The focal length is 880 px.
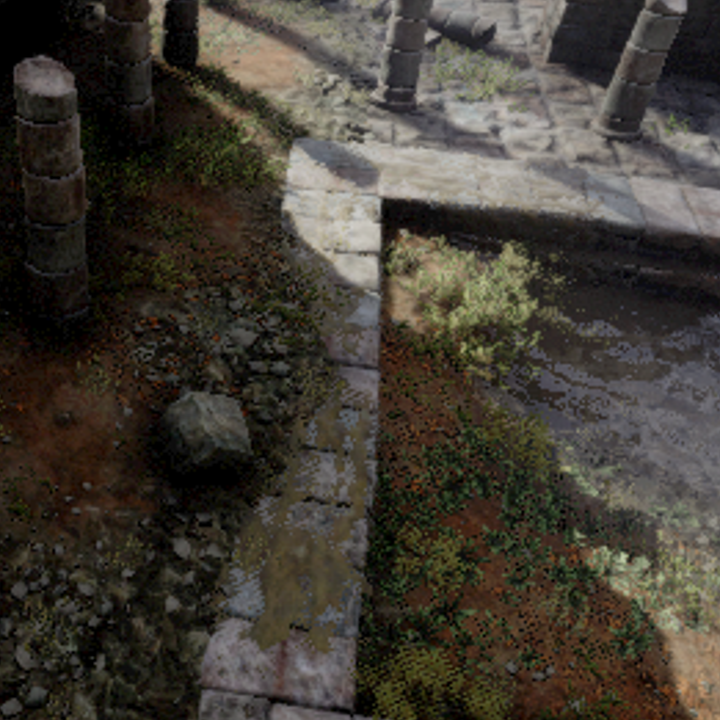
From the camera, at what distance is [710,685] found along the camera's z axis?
7.74 metres

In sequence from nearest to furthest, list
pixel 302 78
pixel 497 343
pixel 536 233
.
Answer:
1. pixel 497 343
2. pixel 536 233
3. pixel 302 78

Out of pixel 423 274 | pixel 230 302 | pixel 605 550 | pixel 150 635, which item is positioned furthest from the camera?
pixel 423 274

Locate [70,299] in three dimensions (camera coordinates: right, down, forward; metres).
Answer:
(-2.79, -0.59, 8.07)

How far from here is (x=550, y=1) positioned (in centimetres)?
1681

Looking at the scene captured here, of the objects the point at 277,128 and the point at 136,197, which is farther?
the point at 277,128

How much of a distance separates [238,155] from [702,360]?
6147mm

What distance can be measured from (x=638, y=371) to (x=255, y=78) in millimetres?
7399

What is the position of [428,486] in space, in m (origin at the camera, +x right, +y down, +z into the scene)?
(0.57, 1.19, 8.70)

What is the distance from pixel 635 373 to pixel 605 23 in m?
7.99

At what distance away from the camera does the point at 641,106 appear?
14288mm

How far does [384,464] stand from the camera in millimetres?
8692

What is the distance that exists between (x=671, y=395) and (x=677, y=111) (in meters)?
7.03

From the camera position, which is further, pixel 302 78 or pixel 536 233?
pixel 302 78

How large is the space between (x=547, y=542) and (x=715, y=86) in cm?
1140

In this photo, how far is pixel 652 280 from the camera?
40.4 feet

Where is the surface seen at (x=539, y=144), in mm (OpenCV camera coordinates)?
(2574, -3303, 14127)

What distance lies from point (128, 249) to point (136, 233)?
0.37 m

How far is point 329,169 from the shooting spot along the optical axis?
12150 millimetres

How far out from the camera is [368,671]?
6.83m

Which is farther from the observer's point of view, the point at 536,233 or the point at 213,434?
the point at 536,233

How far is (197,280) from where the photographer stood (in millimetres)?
9769

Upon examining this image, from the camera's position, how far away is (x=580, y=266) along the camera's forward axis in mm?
12283
